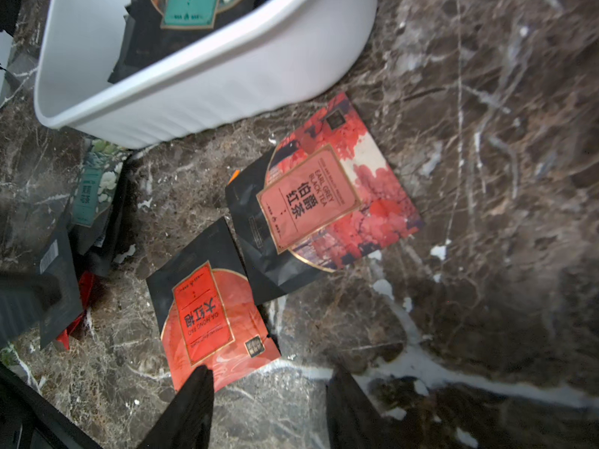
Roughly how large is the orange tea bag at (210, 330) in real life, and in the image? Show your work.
Actual span ≈ 8.5 cm
Edge pixels: (179, 253), (231, 382)
Span in pixels = sqrt((231 - 179)^2 + (382 - 253)^2) = 139 px
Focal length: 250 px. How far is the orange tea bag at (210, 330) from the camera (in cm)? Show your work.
Distance from the camera = focal length * actual span / span in pixels = 250 * 8.5 / 139 = 15.3 cm
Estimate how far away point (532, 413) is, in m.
0.088
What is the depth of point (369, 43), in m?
0.137
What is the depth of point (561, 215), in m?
0.092
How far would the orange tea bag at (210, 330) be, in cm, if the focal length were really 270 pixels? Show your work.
Distance from the camera = focal length * actual span / span in pixels = 270 * 8.5 / 139 = 16.5 cm
